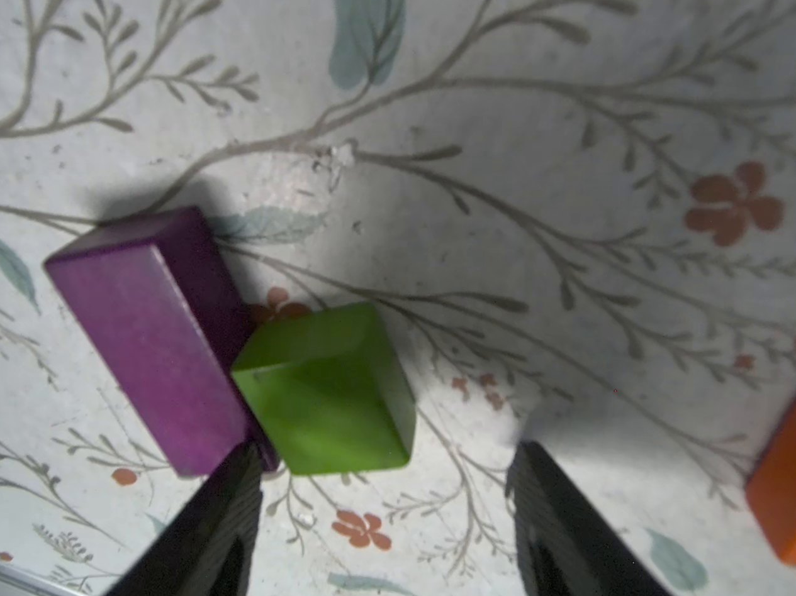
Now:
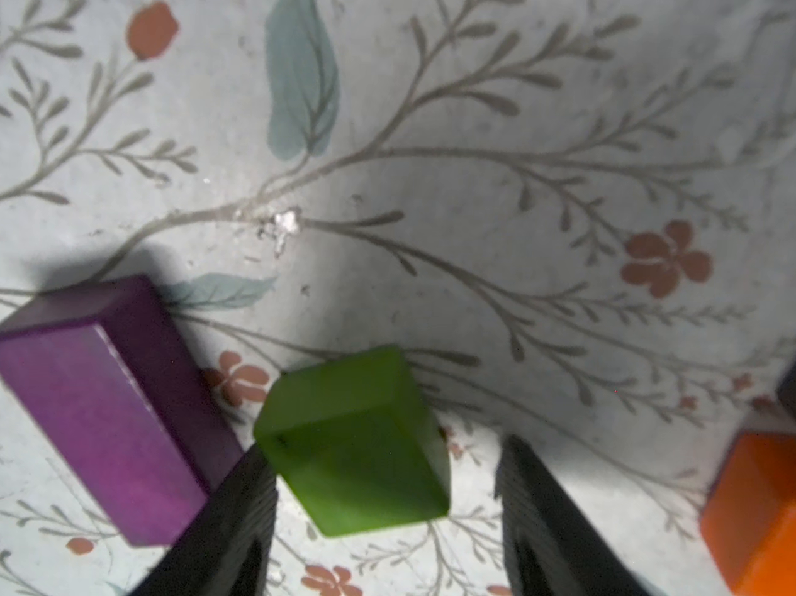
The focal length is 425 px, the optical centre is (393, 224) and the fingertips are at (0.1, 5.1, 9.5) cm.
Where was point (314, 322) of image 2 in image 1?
[363, 261]
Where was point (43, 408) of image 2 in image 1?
[99, 329]
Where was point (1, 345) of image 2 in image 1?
[64, 265]
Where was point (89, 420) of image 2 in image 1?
[143, 344]
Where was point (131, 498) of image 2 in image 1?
[180, 424]
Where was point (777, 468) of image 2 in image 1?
out of view
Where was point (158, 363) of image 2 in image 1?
[209, 292]
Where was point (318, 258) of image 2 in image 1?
[371, 193]
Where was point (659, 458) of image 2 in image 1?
[708, 420]
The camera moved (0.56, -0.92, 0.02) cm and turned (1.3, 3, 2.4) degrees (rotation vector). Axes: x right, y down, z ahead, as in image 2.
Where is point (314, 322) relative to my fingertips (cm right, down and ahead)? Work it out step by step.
Same point in image 1: (363, 261)
Lens distortion: small
Corrected for the turn = (363, 261) rotated by (-1.3, -3, -2.4) degrees = (342, 273)
Disparity in y = 273 - 322 = -49 px
Pixels from centre = 273 - 224 = 49 px
Depth = (focal length * move down - pixels from centre * move ahead) / disparity = (425 * (-0.92) - 49 * 0.02) / (-49) = (-391 - 0.98) / (-49) = -391.98 / (-49) = 8.0 cm
Right of the camera = (x - centre x) * depth / focal length = (314 - 393) * 8.0 / 425 = -1.5 cm
Down from the camera = (y - centre y) * depth / focal length = (322 - 224) * 8.0 / 425 = 1.8 cm
Offset = (right, down, depth) - fingertips = (-1.5, 1.8, 8.0) - (0.1, 5.1, 9.5) = (-1.6, -3.3, -1.5) cm
If I closed now, would that point be between the fingertips? no
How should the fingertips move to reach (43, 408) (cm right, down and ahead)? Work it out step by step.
Same point in image 1: (99, 329)
Lens distortion: small, but non-square pixels can throw off triangulation
Depth: about 8.2 cm
Right of the camera: about -6.8 cm
Down from the camera: about 3.3 cm
Offset = (right, down, depth) - fingertips = (-6.8, 3.3, 8.2) - (0.1, 5.1, 9.5) = (-6.9, -1.8, -1.3) cm
If I closed now, would that point be between the fingertips? no
